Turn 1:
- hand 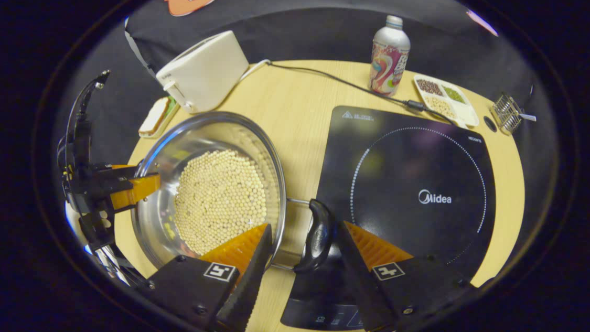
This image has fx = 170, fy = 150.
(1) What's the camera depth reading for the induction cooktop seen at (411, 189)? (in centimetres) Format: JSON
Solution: {"value_cm": 14.9}
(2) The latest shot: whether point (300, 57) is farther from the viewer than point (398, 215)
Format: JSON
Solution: {"value": true}
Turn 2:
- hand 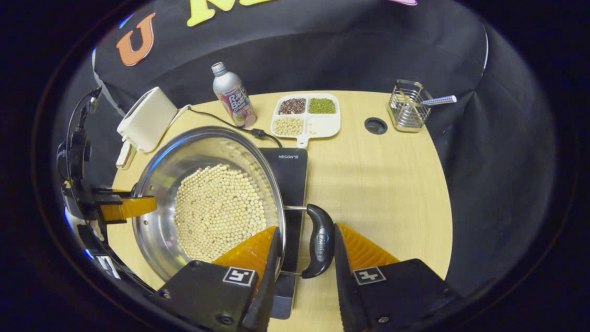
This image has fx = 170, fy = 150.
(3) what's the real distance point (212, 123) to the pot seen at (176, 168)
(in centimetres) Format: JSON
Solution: {"value_cm": 27.8}
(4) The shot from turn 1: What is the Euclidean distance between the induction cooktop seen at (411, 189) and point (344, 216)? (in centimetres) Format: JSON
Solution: {"value_cm": 8.2}
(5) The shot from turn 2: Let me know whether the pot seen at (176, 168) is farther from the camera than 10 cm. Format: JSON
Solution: {"value": true}
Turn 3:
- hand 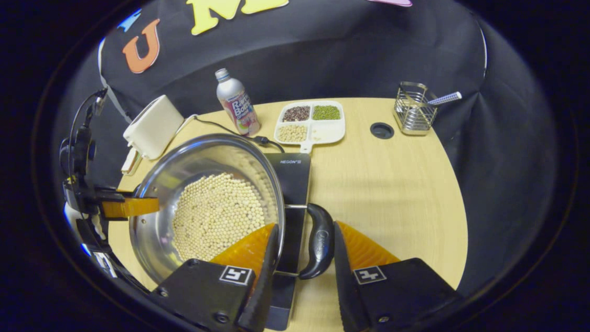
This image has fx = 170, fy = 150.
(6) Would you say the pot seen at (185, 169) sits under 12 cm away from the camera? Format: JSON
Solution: {"value": false}
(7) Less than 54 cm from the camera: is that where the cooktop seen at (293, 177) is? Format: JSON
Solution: {"value": true}
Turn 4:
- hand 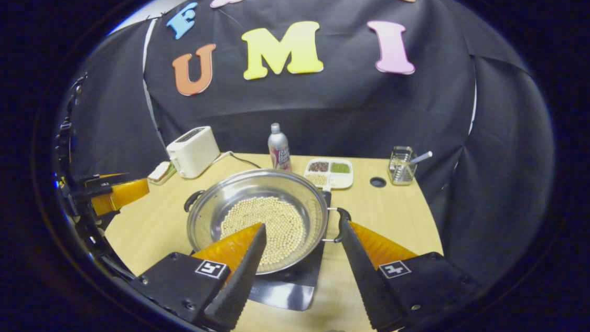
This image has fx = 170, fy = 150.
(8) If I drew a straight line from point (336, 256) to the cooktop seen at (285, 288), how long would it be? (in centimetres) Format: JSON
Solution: {"value_cm": 13.1}
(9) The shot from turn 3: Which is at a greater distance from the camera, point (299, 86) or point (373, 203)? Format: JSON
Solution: {"value": "point (299, 86)"}
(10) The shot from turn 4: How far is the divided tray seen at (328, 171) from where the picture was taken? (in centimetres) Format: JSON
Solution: {"value_cm": 54.4}
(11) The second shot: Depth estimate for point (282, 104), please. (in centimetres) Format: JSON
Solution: {"value_cm": 41.0}
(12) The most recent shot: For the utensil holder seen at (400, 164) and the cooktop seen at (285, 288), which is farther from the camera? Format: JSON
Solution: {"value": "utensil holder"}
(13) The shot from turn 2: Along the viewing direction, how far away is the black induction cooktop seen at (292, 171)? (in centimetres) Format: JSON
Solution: {"value_cm": 26.1}
